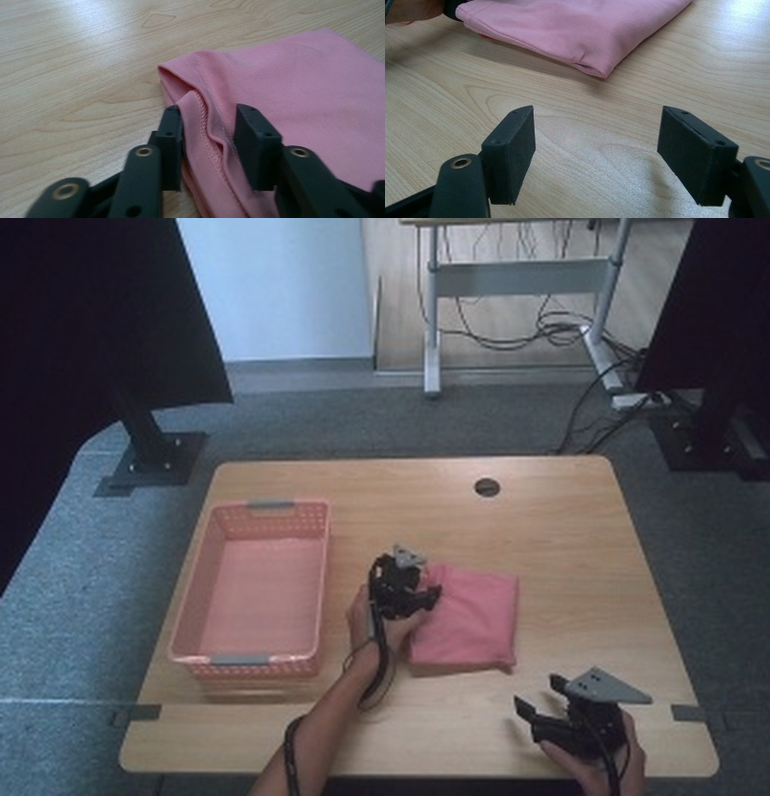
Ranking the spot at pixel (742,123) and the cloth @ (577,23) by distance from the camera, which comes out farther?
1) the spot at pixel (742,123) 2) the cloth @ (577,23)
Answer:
2) the cloth @ (577,23)
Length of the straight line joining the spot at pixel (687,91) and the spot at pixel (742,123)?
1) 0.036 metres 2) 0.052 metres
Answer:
1) 0.036 metres
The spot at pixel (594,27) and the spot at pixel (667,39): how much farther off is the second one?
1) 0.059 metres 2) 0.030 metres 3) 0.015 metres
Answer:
2) 0.030 metres
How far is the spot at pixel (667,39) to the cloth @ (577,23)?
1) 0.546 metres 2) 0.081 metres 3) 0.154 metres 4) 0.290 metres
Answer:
2) 0.081 metres
